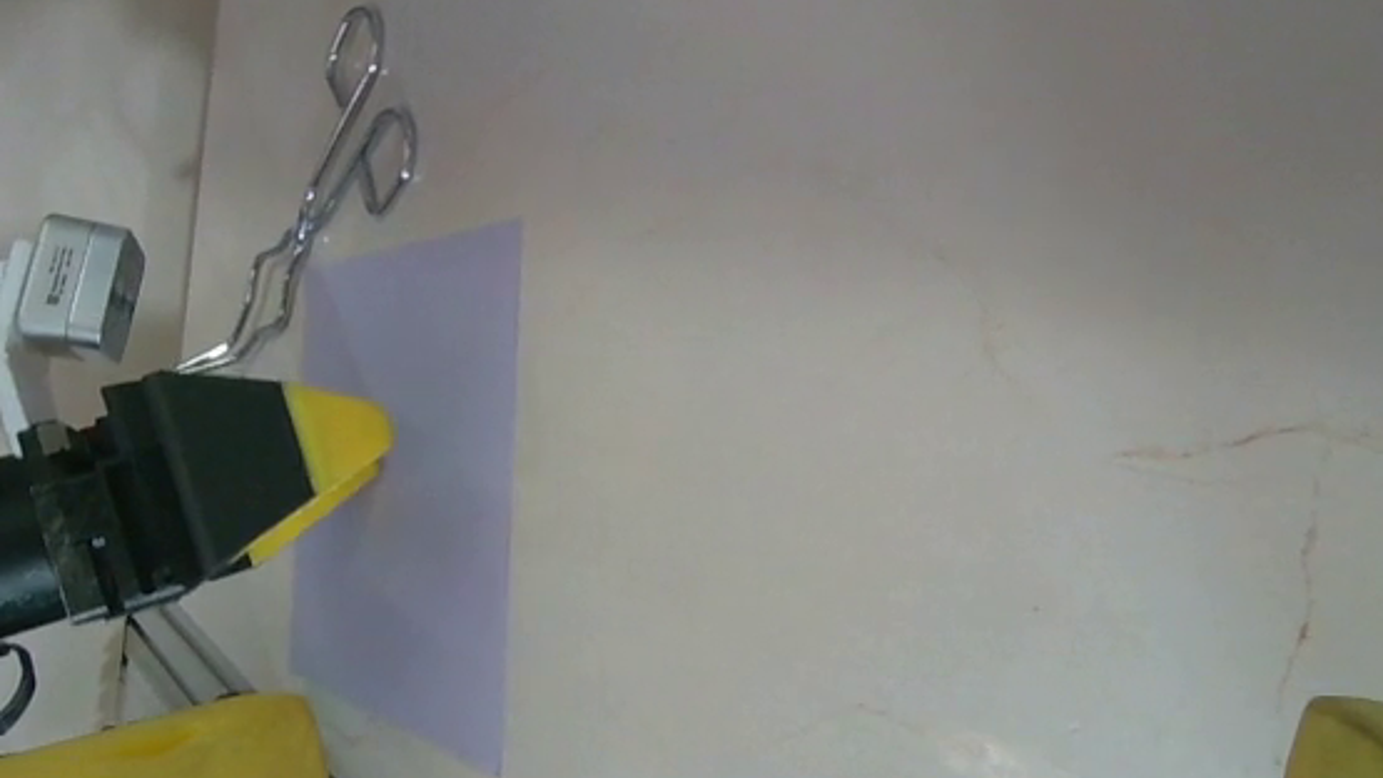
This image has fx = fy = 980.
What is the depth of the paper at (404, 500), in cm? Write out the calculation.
Actual size ≈ 19.7 cm
Edge pixels: (397, 723), (413, 245)
Size in pixels = √((413 − 397)² + (723 − 245)²) = 478 px
Depth = focal length × actual size / size in pixels = 980 × 19.7 / 478 = 40.4 cm
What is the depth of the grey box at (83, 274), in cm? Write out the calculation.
Actual size ≈ 4.4 cm
Edge pixels: (67, 354), (95, 222)
Size in pixels = √((95 − 67)² + (354 − 222)²) = 135 px
Depth = focal length × actual size / size in pixels = 980 × 4.4 / 135 = 31.9 cm
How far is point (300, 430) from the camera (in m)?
0.292
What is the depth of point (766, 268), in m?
0.261
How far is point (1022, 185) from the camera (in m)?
0.210
